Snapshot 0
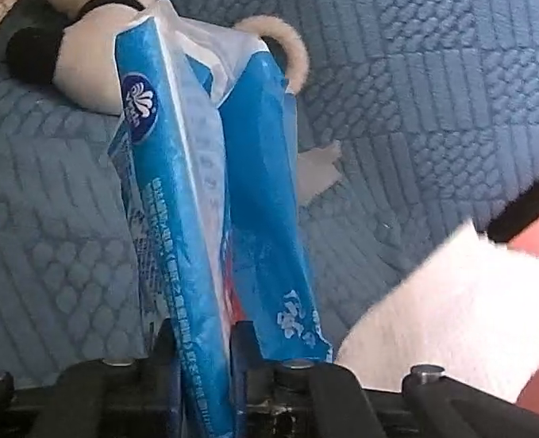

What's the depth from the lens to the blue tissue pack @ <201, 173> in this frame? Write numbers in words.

Thirteen centimetres.

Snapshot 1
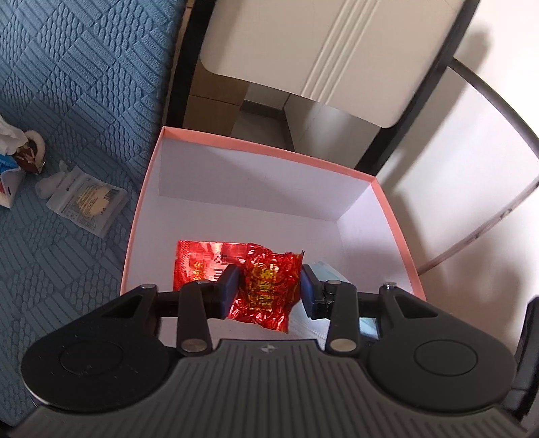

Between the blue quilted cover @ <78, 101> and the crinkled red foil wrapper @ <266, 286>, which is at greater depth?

The blue quilted cover.

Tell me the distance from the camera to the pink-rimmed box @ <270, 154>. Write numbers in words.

Thirty centimetres.

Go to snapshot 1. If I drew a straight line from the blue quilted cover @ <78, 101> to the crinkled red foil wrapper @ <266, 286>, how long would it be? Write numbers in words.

Thirty-one centimetres.

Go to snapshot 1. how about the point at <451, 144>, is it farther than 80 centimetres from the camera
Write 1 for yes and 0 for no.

0

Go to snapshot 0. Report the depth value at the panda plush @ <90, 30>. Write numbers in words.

Twenty-eight centimetres.

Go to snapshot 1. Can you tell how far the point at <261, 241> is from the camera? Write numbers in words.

Thirty-six centimetres.

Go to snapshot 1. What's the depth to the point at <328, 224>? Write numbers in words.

Forty-two centimetres.

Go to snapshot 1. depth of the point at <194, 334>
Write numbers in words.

Seven centimetres.

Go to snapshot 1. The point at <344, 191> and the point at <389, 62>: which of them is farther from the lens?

The point at <344, 191>.

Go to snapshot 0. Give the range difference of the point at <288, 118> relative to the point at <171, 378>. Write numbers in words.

Eight centimetres.

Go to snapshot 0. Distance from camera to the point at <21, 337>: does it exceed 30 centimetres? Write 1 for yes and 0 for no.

0

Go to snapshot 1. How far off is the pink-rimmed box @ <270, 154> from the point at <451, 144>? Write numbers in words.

Thirty-four centimetres.

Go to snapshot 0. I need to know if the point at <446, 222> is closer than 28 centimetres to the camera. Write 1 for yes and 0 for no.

0

